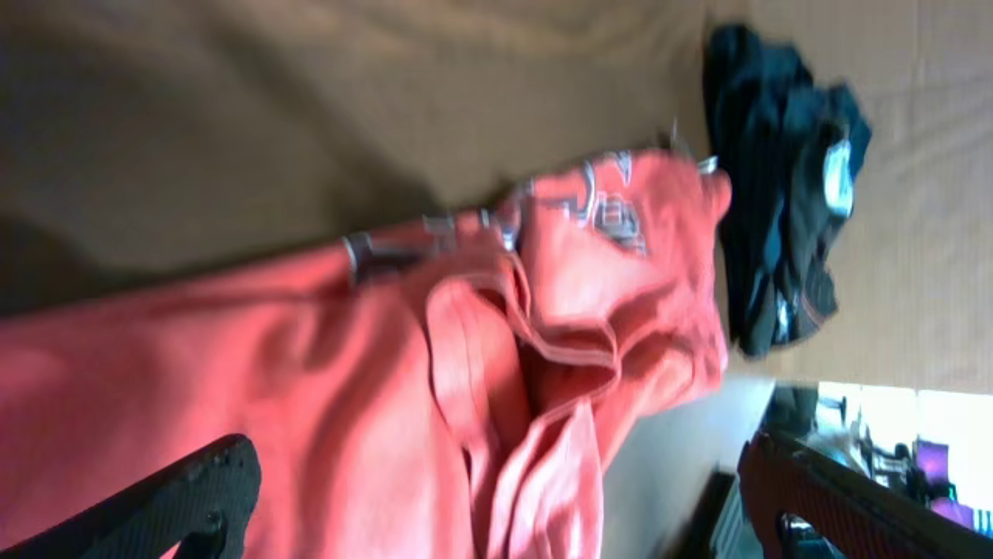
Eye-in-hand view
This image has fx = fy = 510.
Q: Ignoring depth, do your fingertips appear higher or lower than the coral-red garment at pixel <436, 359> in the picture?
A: lower
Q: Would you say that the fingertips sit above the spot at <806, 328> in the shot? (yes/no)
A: no
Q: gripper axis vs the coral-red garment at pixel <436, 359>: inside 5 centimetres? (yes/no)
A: yes
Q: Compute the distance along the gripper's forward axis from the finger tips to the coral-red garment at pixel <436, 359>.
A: 5.3 centimetres
